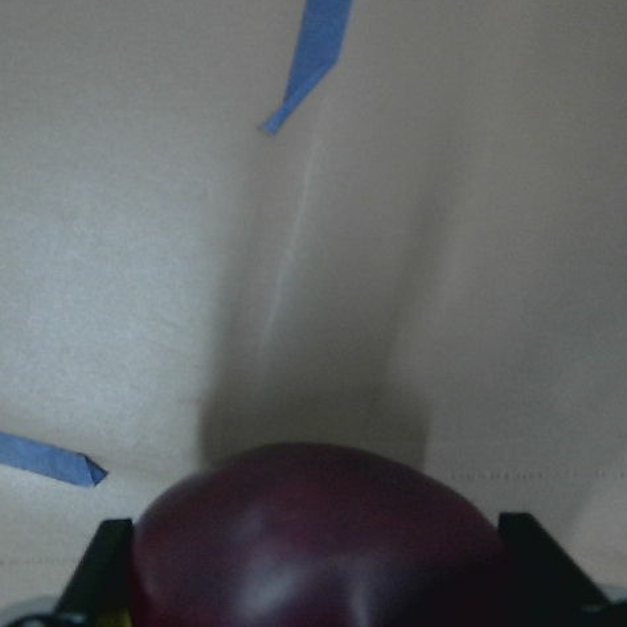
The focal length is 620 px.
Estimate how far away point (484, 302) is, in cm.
14.9
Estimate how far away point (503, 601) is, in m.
0.130
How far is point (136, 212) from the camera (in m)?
0.152
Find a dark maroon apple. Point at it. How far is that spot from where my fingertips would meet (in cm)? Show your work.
Where the fingertips would meet: at (312, 531), depth ≈ 16.0 cm
Dark maroon apple: at (292, 535), depth ≈ 13.0 cm
Forward = object depth − fingertip depth = 13.0 − 16.0 = -3.0 cm
Right of the fingertips ≈ -0.6 cm
Down from the fingertips ≈ -1.0 cm
Total distance = √(forward² + right² + down²) = √((-3.0)² + (-0.6)² + (-1.0)²) = 3.2 cm
